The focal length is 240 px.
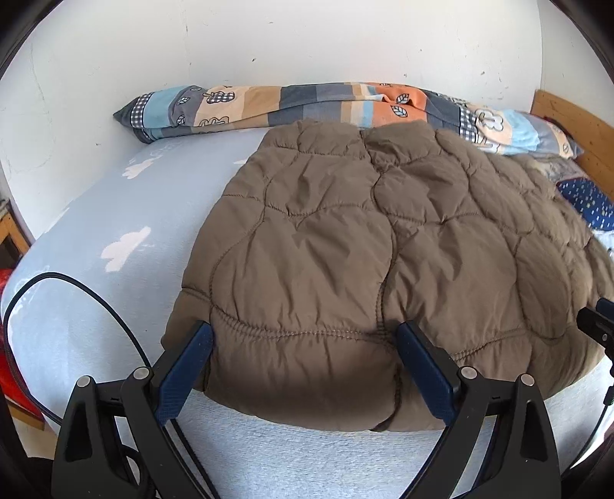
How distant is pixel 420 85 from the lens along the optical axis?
0.805 meters

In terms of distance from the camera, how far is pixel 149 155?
58.9 cm

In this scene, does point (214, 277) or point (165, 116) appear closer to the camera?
point (214, 277)

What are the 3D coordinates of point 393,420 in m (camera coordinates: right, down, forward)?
(0.043, 0.082, 0.090)

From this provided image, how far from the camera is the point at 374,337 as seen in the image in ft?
0.339

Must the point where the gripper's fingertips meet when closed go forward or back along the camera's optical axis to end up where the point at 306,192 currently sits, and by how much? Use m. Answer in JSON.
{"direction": "forward", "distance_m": 0.045}

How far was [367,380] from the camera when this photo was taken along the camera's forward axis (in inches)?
3.81

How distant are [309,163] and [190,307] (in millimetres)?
165

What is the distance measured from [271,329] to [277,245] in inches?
1.92

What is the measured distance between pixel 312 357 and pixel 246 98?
75.7 cm

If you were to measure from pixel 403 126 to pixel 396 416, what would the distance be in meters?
0.305

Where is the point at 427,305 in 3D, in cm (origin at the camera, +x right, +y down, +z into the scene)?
(5.9, 2.4, 10.3)

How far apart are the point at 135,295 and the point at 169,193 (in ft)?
0.784

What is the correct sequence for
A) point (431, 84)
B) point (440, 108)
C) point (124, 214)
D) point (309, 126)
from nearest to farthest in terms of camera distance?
point (309, 126) < point (124, 214) < point (440, 108) < point (431, 84)

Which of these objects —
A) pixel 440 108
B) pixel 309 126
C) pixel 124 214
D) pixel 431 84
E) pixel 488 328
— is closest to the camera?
pixel 488 328

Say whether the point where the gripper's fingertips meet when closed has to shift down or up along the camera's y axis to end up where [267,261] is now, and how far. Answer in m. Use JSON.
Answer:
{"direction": "up", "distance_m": 0.032}

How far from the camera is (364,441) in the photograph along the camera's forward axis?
11.8cm

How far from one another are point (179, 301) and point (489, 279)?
179 millimetres

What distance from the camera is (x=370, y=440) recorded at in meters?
0.118

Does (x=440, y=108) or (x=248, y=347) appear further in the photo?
(x=440, y=108)

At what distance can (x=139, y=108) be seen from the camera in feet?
1.798

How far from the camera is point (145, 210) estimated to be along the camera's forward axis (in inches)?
13.21

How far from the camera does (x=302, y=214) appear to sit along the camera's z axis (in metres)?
0.154

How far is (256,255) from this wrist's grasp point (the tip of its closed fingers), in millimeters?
44

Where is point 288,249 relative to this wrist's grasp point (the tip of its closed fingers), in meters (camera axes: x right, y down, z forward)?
(-0.010, -0.038, 0.000)

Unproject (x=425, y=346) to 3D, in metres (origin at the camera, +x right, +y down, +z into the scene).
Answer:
(0.049, 0.037, 0.083)
